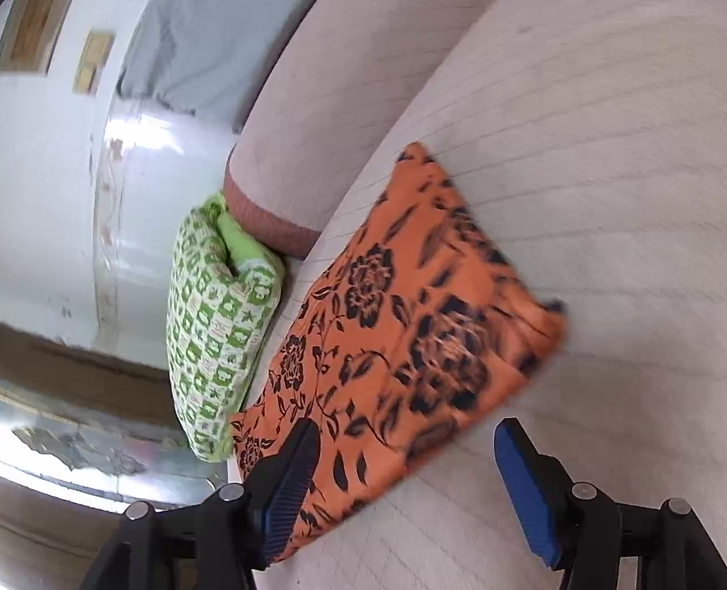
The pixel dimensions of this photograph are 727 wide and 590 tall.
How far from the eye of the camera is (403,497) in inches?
8.55

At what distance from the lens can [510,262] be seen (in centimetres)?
20.4

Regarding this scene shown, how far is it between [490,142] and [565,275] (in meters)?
0.15

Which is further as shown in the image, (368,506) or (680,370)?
(368,506)

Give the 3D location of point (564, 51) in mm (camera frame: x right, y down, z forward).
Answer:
(155, -209, 200)

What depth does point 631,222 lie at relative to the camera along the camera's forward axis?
0.443 feet

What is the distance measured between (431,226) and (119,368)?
1.38m

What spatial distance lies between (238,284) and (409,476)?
45.5 cm

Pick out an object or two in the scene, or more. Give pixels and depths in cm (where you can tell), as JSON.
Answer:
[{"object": "sofa backrest", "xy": [341, 75], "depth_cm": 45.1}, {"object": "wall", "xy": [14, 187]}]

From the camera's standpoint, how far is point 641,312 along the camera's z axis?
0.12 m

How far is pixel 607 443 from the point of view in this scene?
0.12m

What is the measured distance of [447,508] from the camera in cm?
18.1

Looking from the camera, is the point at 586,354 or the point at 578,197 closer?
the point at 586,354

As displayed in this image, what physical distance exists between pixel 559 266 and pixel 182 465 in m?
1.30

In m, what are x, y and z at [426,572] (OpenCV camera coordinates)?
(0.036, 0.179, 0.171)

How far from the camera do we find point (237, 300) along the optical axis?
568 mm

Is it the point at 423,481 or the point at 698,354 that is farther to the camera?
the point at 423,481

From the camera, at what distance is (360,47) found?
1.389ft
